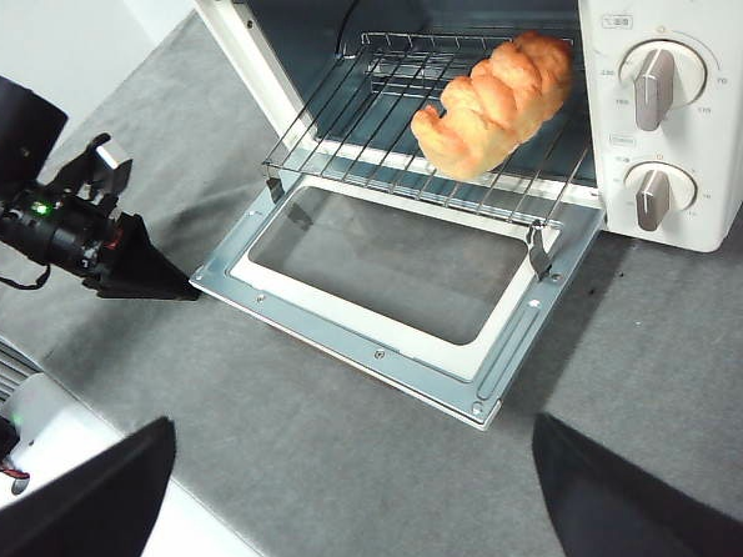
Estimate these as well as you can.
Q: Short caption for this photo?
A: Braided bread on a toaster oven rack
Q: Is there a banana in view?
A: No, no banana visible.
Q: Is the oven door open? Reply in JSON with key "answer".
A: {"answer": "yes"}
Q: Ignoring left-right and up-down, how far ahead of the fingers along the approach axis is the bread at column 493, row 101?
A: 10.0 in from the fingertips.
